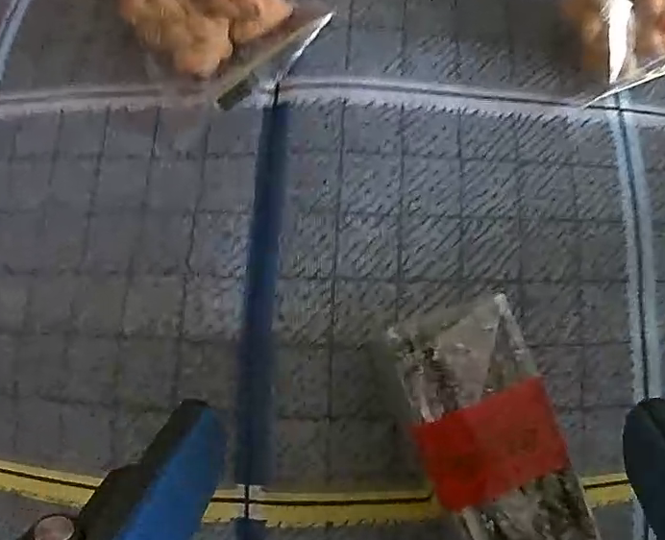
Query: Can you tell how much farther the camera is from point (554, 79) than from point (497, 421)? Report lengths in m. Leave out the unit.
Result: 0.056
Query: I want to know how far point (44, 233) is from the camera. Report lengths in m. Leave out the unit.
Result: 0.154
Query: For this image, is the red label at (493, 450) less than 0.2 m away from the camera? Return a boolean.
Result: True
Query: Between the red label at (493, 450) and point (44, 233), what's the distance? Report lengths in m. Leave out the unit.
Result: 0.130
